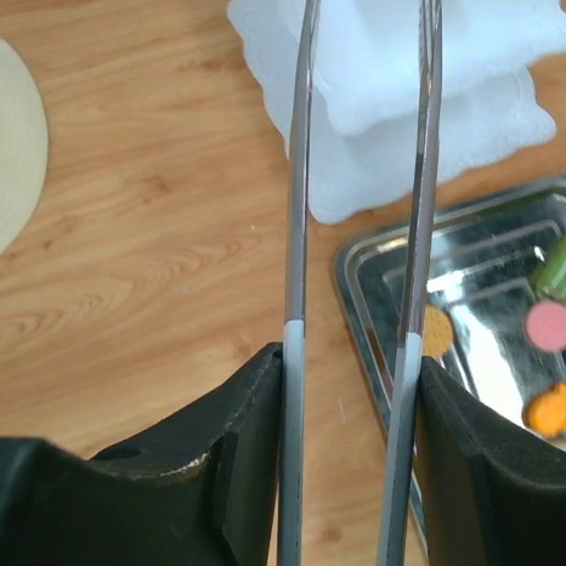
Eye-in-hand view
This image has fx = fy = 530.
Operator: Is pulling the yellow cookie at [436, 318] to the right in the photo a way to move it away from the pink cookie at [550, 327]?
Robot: No.
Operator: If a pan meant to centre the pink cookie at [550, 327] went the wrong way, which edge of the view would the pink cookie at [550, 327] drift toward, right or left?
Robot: Right.
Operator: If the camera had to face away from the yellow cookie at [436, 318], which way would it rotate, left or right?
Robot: Left.
